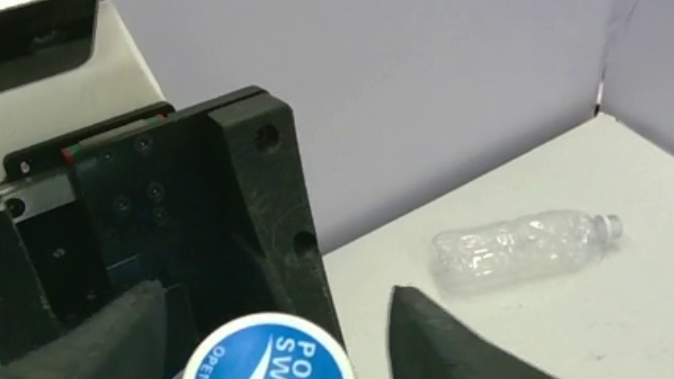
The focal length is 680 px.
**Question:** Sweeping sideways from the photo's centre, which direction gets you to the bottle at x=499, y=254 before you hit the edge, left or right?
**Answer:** right

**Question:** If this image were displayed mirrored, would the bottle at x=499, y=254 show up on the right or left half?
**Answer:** left

